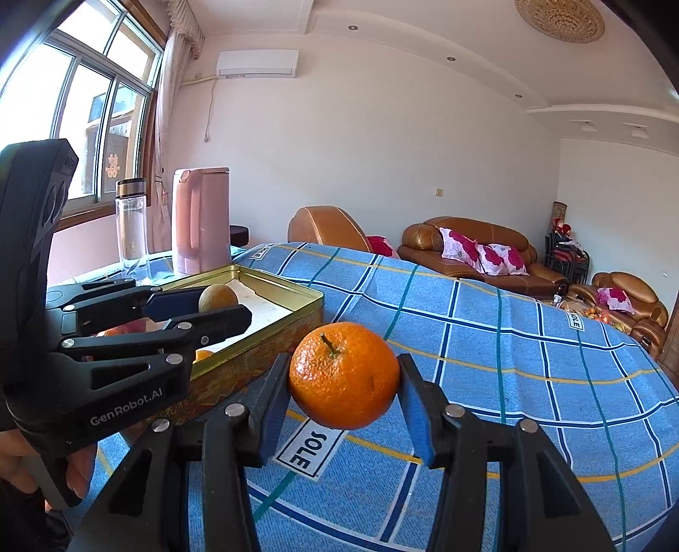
Which is it for the large orange at x=345, y=372 to reach the pink kettle: farther from the camera, or closer to it?
farther
For reaching the pink kettle, does the large orange at x=345, y=372 go up or down in the picture?
up
The large orange at x=345, y=372 narrower than 2.1 centimeters? (yes/no)
No
